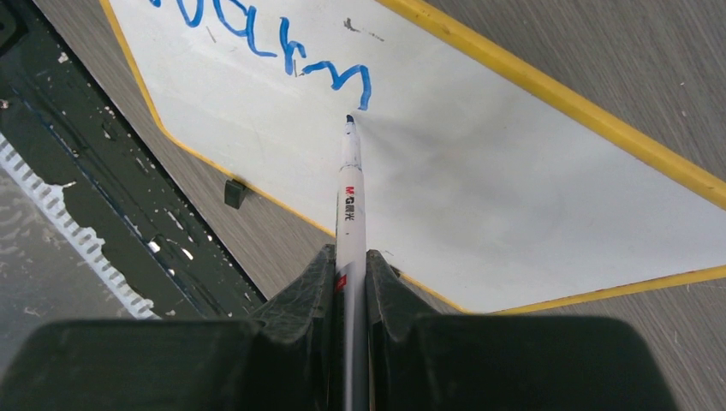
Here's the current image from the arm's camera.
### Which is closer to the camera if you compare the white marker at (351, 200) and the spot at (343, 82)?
Going with the white marker at (351, 200).

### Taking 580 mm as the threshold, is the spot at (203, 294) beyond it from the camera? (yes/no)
no

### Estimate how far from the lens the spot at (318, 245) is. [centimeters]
Its depth is about 33.3 cm.

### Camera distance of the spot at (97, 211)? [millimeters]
346 mm, roughly.

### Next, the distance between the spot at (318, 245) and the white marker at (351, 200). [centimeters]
20.9 cm

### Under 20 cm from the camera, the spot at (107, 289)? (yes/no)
no

